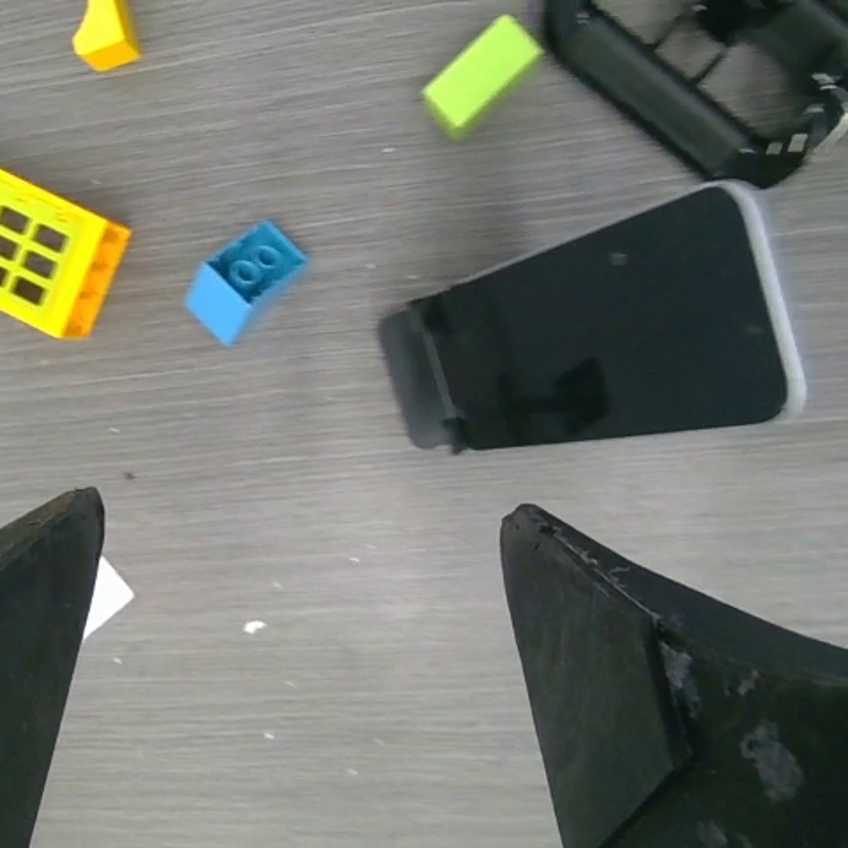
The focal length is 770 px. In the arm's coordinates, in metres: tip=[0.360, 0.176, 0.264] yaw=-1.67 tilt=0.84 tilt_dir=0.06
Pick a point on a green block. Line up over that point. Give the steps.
Green block: at (481, 73)
Where the gripper would land: (389, 431)
Offset right in the image ≈ 0.042 m
Offset up in the image ≈ 0.166 m
Image right, in the arm's axes = (cos(yaw), sin(yaw)) = (cos(-1.67), sin(-1.67)) = (-0.099, -0.995)
Image up, in the arm's axes = (-sin(yaw), cos(yaw)) = (0.995, -0.099)
Move = offset right × image right + offset up × image up = 0.042 × (-0.099, -0.995) + 0.166 × (0.995, -0.099) = (0.161, -0.058) m
Goal = tip + move = (0.360, 0.176) + (0.161, -0.058) = (0.521, 0.118) m
Distance to move = √(0.161² + (-0.058)²) = 0.171 m
Lined up to begin with (within 0.02 m)? 0.171 ≥ 0.02, so no
